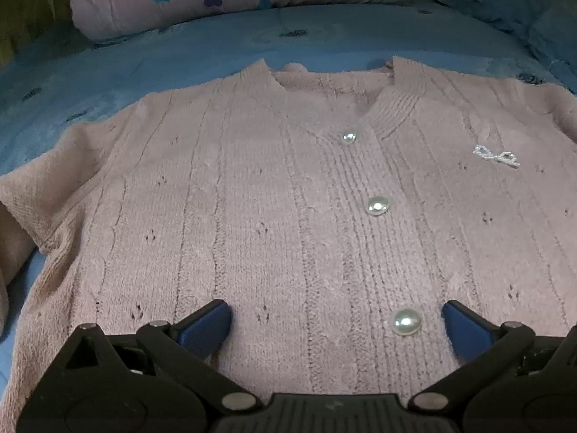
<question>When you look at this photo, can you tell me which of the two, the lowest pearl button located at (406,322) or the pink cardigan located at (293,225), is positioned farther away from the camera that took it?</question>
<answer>the pink cardigan</answer>
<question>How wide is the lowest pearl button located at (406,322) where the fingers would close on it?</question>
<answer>1.3 cm</answer>
